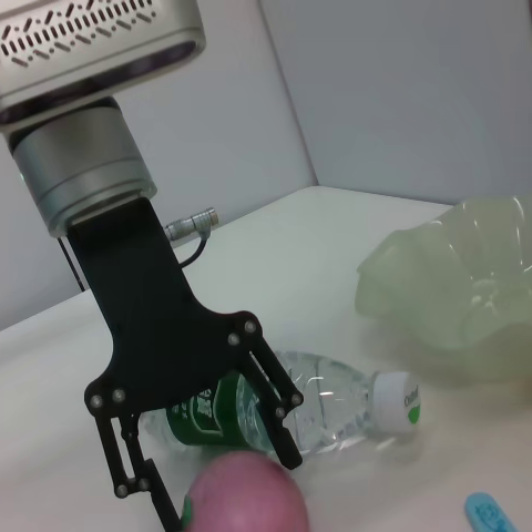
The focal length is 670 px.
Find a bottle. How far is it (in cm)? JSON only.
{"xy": [348, 405], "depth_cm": 37.8}
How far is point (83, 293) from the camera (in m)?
0.837
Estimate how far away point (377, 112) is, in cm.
73.6
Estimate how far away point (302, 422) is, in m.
0.387
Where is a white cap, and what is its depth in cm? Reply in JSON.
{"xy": [395, 394], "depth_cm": 36.0}
